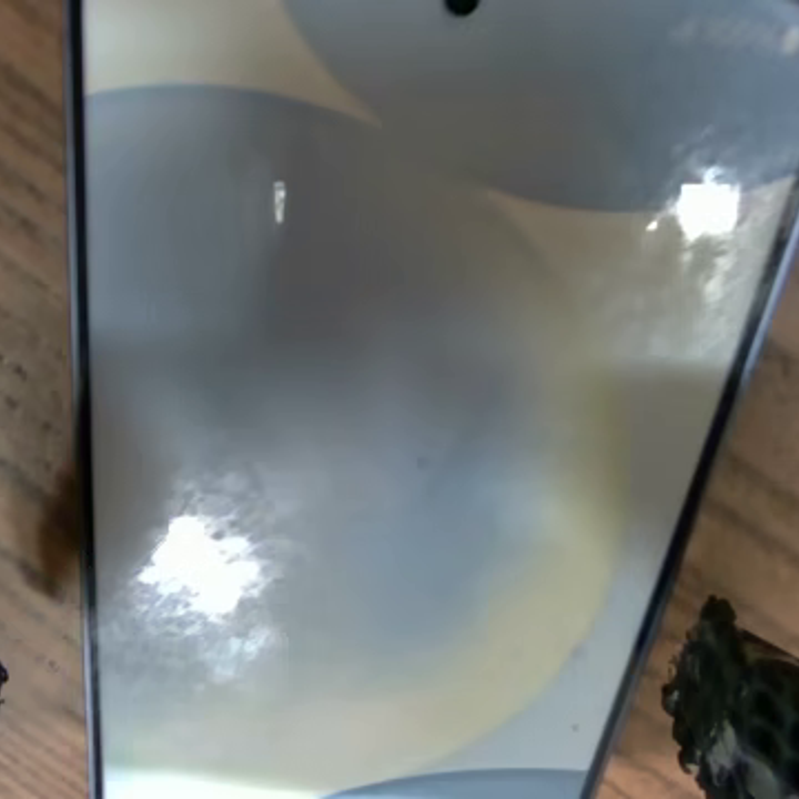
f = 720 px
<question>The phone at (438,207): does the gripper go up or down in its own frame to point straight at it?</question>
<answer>up</answer>
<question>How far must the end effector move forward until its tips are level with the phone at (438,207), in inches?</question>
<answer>0.4</answer>
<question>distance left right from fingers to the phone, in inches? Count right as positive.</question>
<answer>0.4</answer>
